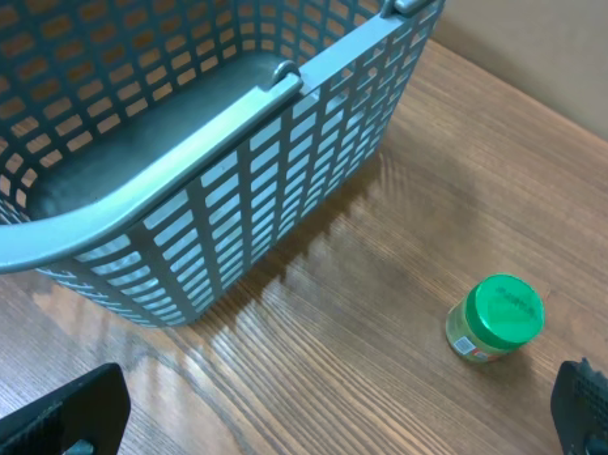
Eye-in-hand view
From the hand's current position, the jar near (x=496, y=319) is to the right.
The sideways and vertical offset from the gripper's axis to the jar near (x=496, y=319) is 5.4 inches right and 6.3 inches down.
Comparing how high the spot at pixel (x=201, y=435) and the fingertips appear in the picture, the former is lower.
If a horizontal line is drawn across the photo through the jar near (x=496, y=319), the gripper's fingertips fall below it.
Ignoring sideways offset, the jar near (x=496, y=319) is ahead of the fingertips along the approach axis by 9.2 inches.
